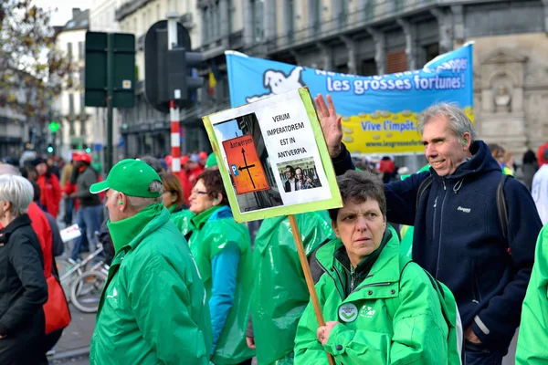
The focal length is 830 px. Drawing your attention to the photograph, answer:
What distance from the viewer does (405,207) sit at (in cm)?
439

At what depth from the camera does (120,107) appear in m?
10.2

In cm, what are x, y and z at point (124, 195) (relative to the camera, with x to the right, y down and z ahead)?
(-70, 6, 386)

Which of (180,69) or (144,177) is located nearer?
(144,177)

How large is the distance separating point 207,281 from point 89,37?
5781mm

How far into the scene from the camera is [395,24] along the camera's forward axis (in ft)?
94.2

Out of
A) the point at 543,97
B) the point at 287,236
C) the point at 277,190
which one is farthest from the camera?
the point at 543,97

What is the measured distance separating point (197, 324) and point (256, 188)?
0.72 metres

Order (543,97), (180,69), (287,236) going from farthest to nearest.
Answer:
(543,97)
(180,69)
(287,236)

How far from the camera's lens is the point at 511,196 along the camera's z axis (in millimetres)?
3793

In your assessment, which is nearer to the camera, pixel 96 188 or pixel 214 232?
pixel 96 188

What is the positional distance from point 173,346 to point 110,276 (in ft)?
1.58

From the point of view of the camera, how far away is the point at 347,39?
103 feet

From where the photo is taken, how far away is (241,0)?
4175 centimetres

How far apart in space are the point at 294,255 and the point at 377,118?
5.96 meters

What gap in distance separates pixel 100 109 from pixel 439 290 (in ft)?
234

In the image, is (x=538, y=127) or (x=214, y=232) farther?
(x=538, y=127)

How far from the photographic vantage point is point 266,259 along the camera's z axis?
183 inches

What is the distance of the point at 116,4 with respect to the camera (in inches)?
2702

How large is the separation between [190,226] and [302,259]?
220cm

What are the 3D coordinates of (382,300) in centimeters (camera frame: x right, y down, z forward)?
(38, 42, 291)

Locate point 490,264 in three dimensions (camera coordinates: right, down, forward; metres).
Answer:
(1.00, 0.38, 3.84)

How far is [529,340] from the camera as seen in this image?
291cm
